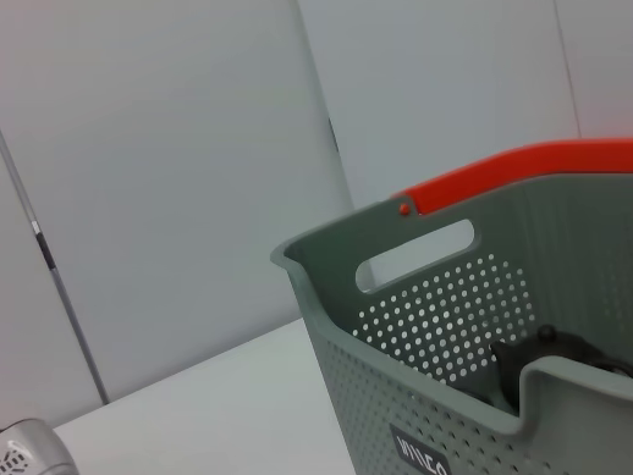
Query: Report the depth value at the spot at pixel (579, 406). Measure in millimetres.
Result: 265 millimeters
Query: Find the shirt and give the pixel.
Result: Not in view
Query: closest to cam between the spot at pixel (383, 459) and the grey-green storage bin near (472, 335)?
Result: The spot at pixel (383, 459)
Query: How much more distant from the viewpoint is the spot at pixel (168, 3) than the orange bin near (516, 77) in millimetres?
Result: Can't see any orange bin
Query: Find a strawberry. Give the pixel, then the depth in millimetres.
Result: Not in view
